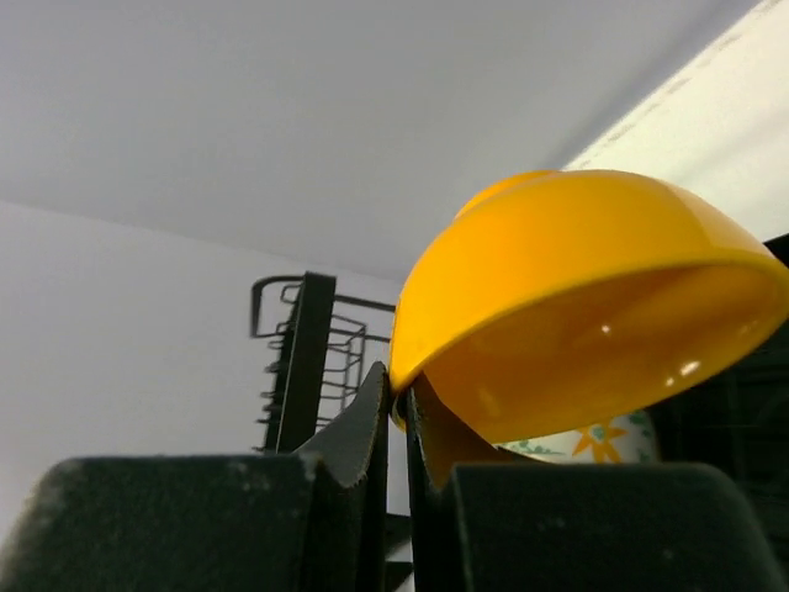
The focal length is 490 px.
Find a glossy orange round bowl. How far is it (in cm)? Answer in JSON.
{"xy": [580, 320], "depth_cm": 18.1}
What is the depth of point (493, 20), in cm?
39.8
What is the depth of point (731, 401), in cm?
28.2
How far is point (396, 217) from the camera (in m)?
0.731
